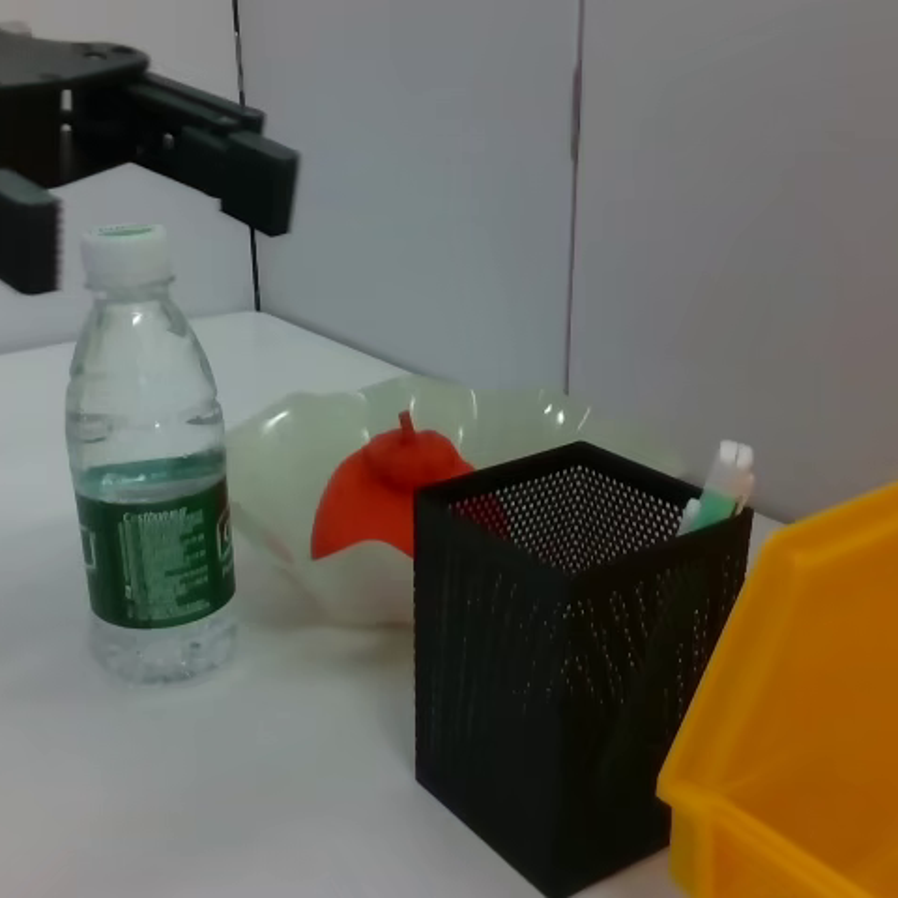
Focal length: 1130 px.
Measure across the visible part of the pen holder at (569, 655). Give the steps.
Actual size ~ 13.1 cm
Opposite edges: (490, 847), (606, 450)
Size in pixels = sqrt((606 - 490)**2 + (847 - 450)**2) = 414 px
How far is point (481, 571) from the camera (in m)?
0.33
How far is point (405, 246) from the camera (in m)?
0.79
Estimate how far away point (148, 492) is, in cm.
41.7
